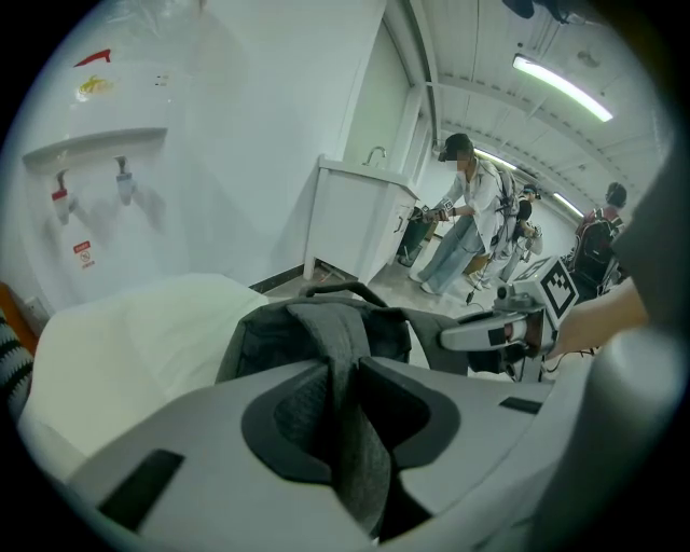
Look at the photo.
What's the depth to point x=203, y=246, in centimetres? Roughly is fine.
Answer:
51
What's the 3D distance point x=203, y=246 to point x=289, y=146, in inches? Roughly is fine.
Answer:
23
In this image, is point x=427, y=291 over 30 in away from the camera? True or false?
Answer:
True
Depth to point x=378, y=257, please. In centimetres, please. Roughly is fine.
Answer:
97
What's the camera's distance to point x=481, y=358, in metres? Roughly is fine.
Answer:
0.15
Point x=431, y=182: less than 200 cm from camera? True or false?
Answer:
False
